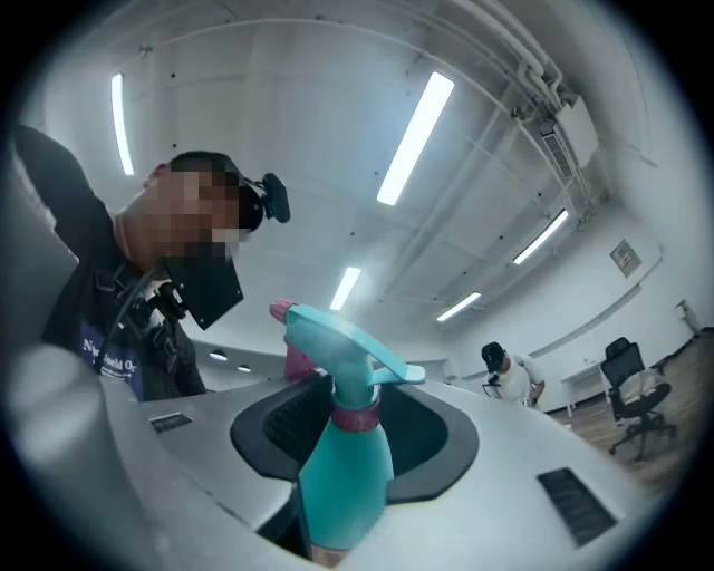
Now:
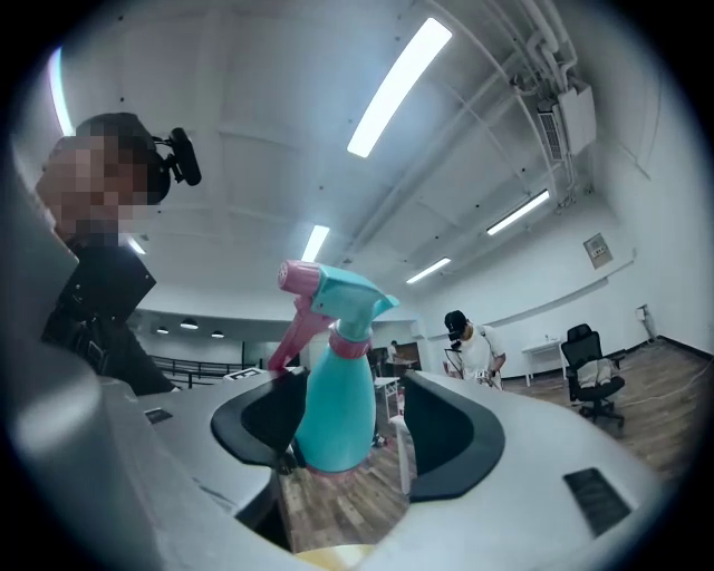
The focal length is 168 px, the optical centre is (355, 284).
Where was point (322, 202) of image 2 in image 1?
[354, 246]
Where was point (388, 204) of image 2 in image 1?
[415, 245]
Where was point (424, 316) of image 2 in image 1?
[457, 354]
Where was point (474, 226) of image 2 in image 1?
[501, 258]
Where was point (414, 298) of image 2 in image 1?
[446, 336]
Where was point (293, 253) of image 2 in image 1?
[326, 294]
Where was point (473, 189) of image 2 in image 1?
[495, 221]
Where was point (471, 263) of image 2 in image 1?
[502, 296]
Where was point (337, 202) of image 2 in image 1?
[367, 246]
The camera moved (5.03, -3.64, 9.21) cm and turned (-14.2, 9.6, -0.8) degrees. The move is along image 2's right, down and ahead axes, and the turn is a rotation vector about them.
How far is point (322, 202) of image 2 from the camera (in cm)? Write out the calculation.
In image 1: (354, 246)
Lens distortion: small
Without the rotation = (354, 246) rotated by (14.2, -9.6, 0.8) degrees = (325, 197)
Shift in y = 197 - 202 = -5 px, too small to triangulate
Estimated depth: about 284.1 cm
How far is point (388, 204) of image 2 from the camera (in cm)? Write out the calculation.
In image 1: (415, 245)
Lens distortion: small
Without the rotation = (415, 245) rotated by (14.2, -9.6, 0.8) degrees = (389, 201)
Shift in y = 201 - 204 = -3 px, too small to triangulate
Estimated depth: about 274.6 cm
